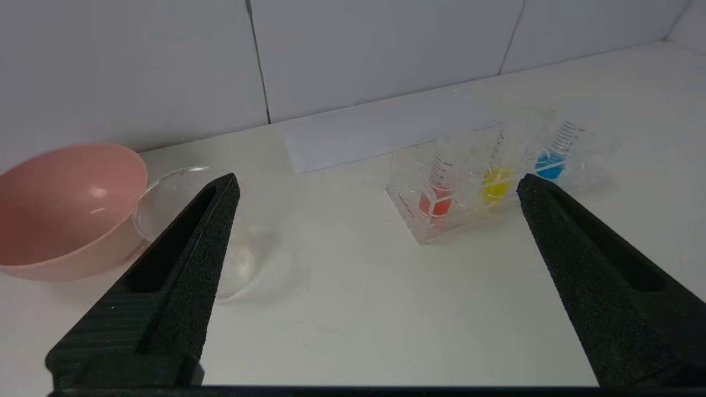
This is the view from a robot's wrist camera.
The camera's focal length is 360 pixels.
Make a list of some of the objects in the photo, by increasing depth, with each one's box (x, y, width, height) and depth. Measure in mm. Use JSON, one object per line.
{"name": "clear glass beaker", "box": [132, 167, 128, 136], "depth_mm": 303}
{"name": "clear plastic test tube", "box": [482, 124, 45, 81], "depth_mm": 344}
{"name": "clear plastic test tube", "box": [419, 137, 43, 80], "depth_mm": 348}
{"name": "pink bowl", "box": [0, 143, 148, 138], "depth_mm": 371}
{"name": "clear plastic test tube", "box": [535, 114, 51, 66], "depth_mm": 386}
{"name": "white paper sheet", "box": [278, 84, 219, 89], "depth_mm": 496}

